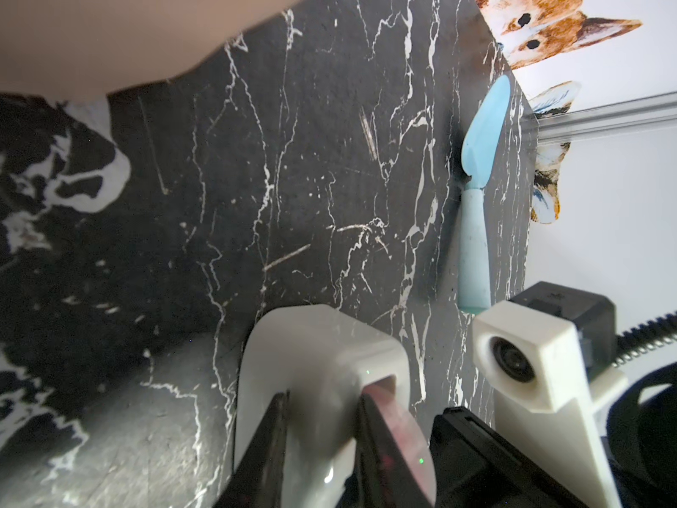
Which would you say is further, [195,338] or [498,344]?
[498,344]

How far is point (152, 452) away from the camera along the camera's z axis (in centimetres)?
8.9

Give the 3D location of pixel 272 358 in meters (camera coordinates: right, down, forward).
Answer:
(-0.024, 0.035, 0.100)

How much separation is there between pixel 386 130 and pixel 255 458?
0.153 meters

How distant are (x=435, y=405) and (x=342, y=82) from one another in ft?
0.789

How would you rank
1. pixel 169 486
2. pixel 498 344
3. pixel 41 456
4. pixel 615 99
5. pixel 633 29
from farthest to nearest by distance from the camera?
pixel 615 99 > pixel 633 29 > pixel 498 344 > pixel 169 486 > pixel 41 456

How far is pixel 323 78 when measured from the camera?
0.124m

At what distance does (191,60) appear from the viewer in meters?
0.085

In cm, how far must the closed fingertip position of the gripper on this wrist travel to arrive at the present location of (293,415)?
1.1

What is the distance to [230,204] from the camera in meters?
0.099

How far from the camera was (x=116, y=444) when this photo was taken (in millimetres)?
81

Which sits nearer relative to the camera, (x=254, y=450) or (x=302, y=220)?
(x=254, y=450)

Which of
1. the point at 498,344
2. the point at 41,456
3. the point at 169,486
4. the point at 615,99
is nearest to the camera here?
the point at 41,456

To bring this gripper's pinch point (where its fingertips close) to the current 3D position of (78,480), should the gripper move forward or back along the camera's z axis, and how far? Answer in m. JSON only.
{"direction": "back", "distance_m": 0.020}

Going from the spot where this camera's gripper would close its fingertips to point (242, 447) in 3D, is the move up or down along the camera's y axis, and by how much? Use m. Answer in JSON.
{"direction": "down", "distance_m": 0.021}

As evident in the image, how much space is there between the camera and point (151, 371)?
86mm

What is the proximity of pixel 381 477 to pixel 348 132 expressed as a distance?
12.7 cm

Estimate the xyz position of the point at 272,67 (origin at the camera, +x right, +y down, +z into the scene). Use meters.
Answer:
(-0.026, -0.066, 0.106)

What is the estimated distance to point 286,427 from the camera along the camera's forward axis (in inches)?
3.43

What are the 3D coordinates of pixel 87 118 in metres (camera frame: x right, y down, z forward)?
(-0.065, -0.033, 0.068)

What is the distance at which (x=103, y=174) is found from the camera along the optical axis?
72 millimetres

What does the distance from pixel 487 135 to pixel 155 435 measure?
281 millimetres

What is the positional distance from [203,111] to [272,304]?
7.1 cm

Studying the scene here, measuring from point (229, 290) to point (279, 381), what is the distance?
0.115 ft

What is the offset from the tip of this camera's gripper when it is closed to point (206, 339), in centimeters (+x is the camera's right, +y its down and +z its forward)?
(-4.1, -2.1, 0.2)

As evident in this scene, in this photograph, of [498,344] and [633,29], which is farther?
[633,29]

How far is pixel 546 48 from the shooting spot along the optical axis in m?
0.354
